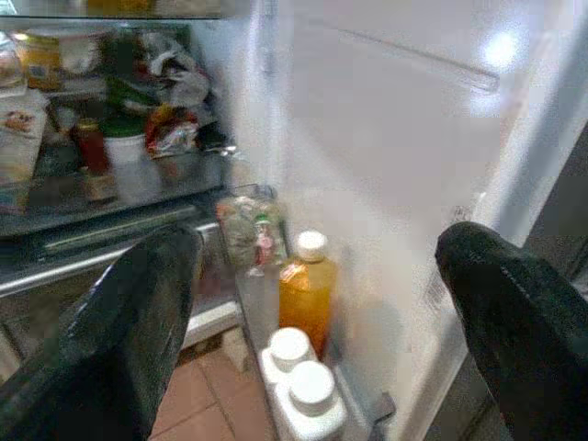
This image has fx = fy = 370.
[request] Depth estimate for the orange juice bottle at 305,289, please. [cm] Tell me briefly.
[reply] 38.2 cm or so.
[request] Depth estimate for pixel 338,247, please. [cm] Tell me briefly.
[reply] 43.3 cm or so.
[request] Depth estimate for the door shelf at 354,390, please. [cm] Tell me briefly.
[reply] 40.9 cm or so.
[request] Depth estimate for pixel 499,60, please. [cm] Tell me briefly.
[reply] 20.3 cm or so.
